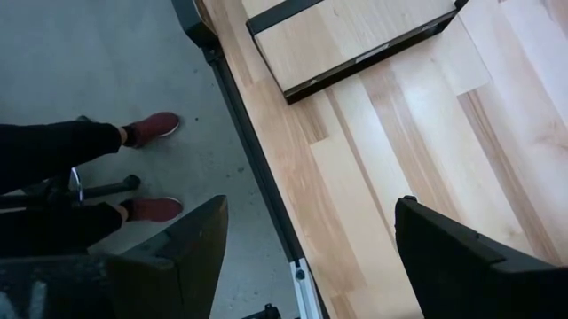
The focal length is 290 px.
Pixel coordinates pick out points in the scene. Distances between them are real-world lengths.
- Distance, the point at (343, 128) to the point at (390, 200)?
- 9.8 centimetres
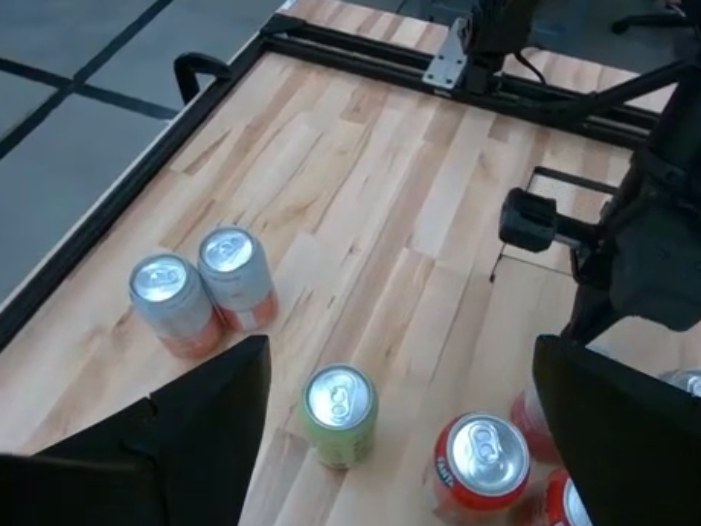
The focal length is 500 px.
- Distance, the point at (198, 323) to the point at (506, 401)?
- 30.9 centimetres
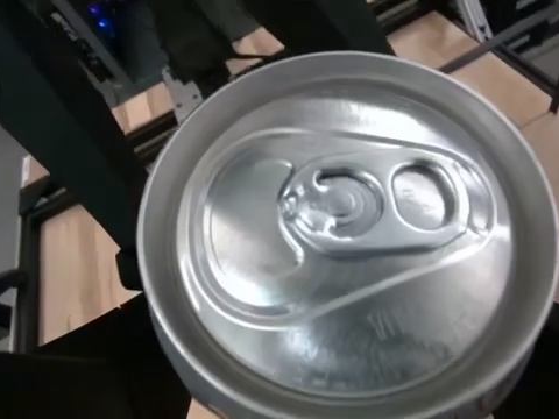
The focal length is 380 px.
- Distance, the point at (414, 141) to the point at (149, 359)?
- 6.4 centimetres
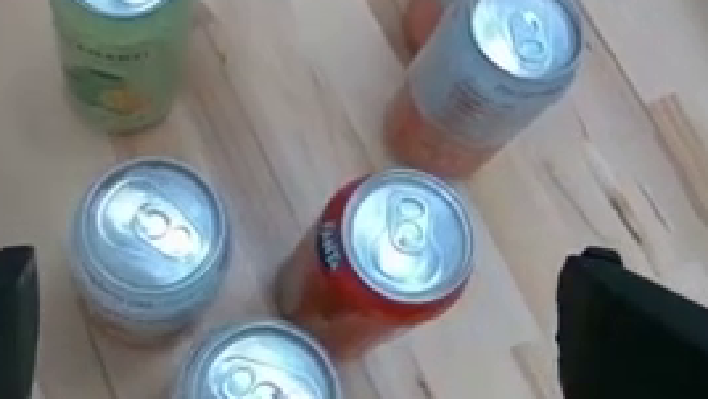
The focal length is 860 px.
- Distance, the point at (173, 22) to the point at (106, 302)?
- 12.9 centimetres
